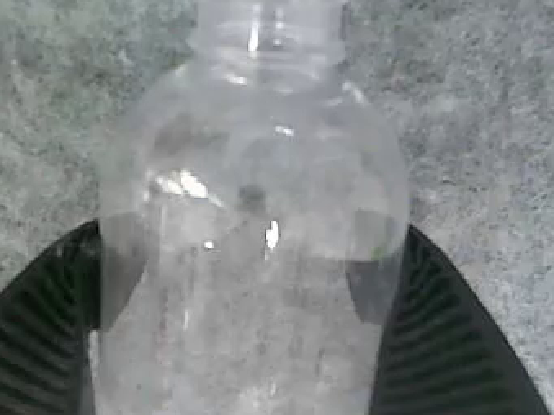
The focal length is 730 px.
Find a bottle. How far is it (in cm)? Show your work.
Position in the image: (255, 196)
Edge pixels: (102, 224), (405, 231)
Size in pixels = √((405 - 102)² + (231 - 224)²) = 303 px
True size ≈ 5.3 cm
Depth = focal length × true size / size in pixels = 730 × 5.3 / 303 = 12.8 cm
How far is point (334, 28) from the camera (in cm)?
12.4
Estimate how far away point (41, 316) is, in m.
0.101
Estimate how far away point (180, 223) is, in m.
0.125
